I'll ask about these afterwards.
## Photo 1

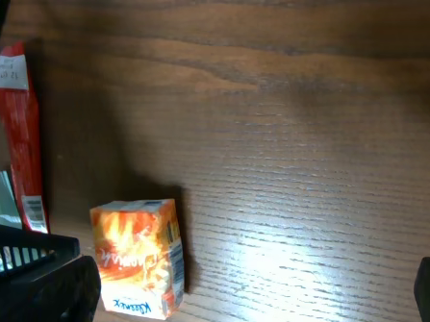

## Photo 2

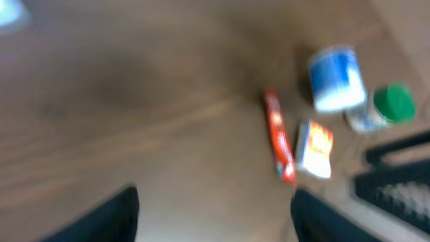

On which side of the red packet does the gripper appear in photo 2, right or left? Left.
